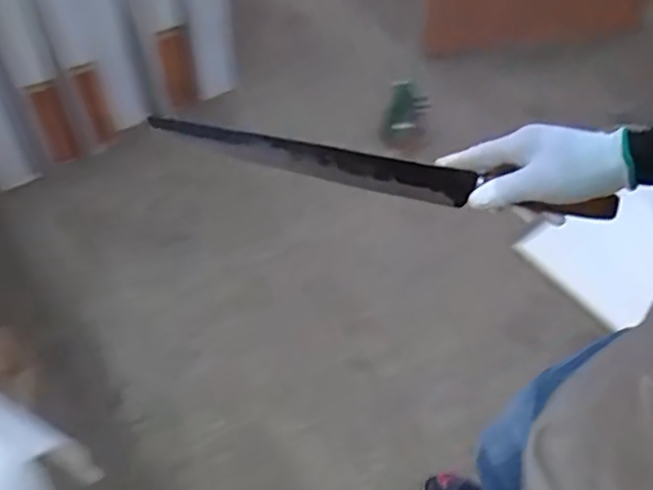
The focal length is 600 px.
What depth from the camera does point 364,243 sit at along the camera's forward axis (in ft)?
5.201

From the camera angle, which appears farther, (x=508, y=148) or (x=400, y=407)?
(x=400, y=407)

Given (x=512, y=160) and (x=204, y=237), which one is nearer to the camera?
(x=512, y=160)

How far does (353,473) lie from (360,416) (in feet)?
0.421

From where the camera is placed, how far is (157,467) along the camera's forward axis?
4.359ft

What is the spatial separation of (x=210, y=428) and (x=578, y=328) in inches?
37.54

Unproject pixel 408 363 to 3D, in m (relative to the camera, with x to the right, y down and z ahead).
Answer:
(0.205, 0.296, 1.501)

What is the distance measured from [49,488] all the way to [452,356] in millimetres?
1033

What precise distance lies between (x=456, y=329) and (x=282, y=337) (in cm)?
45.5

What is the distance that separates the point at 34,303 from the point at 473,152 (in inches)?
53.48

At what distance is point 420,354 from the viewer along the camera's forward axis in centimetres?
151.4

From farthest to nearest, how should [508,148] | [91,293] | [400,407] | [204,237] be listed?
[204,237]
[91,293]
[400,407]
[508,148]

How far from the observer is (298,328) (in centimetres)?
150.5

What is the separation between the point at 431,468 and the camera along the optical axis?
1357 millimetres

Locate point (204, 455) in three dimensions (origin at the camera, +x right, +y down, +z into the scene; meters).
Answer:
(-0.276, 0.476, 1.357)

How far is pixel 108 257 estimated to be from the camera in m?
1.639

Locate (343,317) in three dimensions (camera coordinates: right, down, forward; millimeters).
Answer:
(44, 188, 1545)

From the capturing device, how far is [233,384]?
149.9 centimetres

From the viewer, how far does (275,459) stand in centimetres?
135.5

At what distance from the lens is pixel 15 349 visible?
4.871 feet

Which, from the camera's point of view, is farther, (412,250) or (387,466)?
(412,250)

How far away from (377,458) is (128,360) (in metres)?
0.678

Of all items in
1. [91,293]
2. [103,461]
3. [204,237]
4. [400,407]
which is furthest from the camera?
[204,237]
